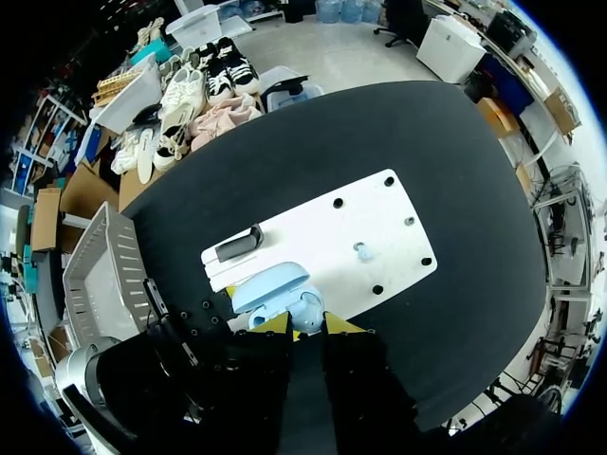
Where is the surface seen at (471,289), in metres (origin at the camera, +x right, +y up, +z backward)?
(0.272, -0.086, -0.241)

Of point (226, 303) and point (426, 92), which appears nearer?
point (226, 303)

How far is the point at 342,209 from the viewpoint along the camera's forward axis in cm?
25.3

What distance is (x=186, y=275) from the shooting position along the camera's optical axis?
25.9 centimetres

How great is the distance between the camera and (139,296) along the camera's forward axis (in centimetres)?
21.9

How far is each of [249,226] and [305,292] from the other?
0.183 metres

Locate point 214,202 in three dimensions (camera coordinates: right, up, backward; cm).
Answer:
(-13.7, 5.3, -27.1)

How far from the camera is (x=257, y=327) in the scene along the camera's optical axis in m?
0.088

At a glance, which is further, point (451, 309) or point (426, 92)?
point (426, 92)

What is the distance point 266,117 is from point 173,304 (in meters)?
0.344

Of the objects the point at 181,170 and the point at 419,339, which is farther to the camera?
the point at 181,170

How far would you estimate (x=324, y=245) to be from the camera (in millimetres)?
248

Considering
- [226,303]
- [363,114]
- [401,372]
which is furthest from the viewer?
[363,114]

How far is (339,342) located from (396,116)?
0.358 metres

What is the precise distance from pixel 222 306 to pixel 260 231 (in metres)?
0.112

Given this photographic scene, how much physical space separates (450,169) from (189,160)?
0.449 meters

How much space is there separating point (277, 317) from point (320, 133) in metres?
0.273

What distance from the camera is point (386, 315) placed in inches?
9.57

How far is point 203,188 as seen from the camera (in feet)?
0.902

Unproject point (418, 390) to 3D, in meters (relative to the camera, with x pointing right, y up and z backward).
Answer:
(0.187, -0.257, -0.225)

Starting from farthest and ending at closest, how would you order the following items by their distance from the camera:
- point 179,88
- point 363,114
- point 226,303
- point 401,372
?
point 179,88, point 363,114, point 401,372, point 226,303

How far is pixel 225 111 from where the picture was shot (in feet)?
1.541

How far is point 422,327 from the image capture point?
239mm
